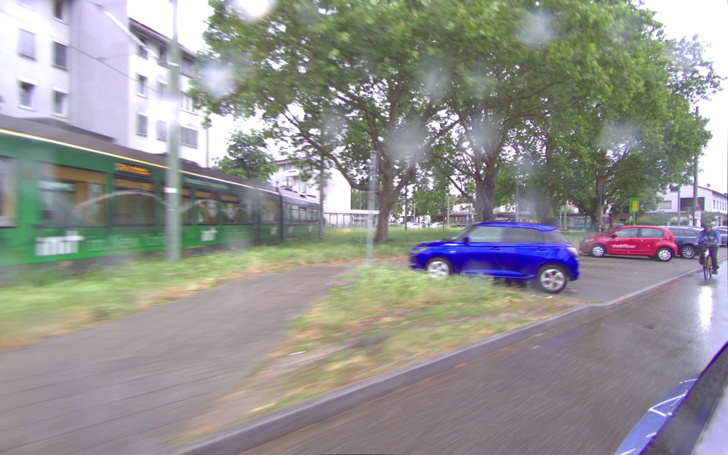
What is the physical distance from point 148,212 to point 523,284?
9.92 m

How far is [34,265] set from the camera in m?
7.17

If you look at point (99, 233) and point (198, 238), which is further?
point (198, 238)

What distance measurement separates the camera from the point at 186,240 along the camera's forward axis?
39.9 ft

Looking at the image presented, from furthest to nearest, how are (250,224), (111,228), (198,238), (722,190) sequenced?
(722,190) → (250,224) → (198,238) → (111,228)

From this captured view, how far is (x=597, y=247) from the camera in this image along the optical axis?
55.2 feet

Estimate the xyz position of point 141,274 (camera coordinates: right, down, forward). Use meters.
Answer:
(-4.17, 0.95, 7.23)

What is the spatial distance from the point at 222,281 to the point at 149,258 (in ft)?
9.16

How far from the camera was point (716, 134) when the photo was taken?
2903cm

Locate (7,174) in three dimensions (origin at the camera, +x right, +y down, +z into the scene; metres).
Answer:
(-6.34, -0.85, 6.78)

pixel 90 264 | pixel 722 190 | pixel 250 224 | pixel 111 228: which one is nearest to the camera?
pixel 90 264

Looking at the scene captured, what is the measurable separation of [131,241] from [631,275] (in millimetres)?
13897

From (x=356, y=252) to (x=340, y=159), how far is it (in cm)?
1086

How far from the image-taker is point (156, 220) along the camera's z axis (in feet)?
35.0

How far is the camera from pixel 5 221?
6860 millimetres

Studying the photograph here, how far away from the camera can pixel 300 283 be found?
315 inches

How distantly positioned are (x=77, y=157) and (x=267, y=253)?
556cm

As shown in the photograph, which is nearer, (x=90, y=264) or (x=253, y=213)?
(x=90, y=264)

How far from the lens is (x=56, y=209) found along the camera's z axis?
7638 millimetres

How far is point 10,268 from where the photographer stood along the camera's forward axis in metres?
6.84

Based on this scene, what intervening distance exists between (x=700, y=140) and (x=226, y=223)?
31.9 meters

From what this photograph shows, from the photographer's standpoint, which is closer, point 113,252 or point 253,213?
point 113,252

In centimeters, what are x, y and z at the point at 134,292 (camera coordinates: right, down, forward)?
(-366, 108, 613)
